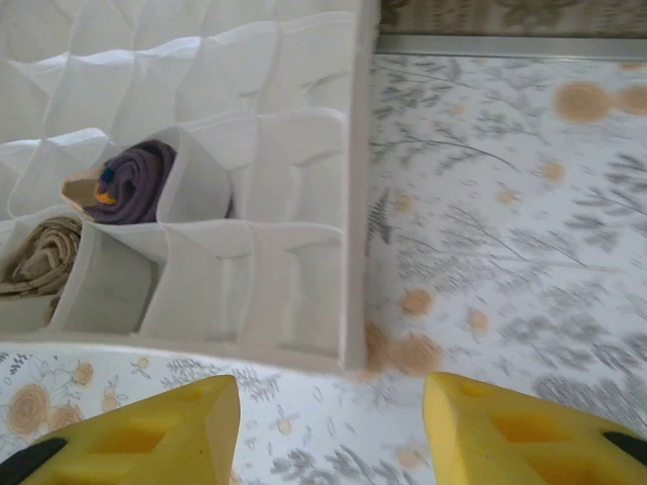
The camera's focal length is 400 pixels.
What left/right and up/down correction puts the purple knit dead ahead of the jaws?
left by 0.122 metres / up by 0.006 metres

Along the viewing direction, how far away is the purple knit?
0.261 metres

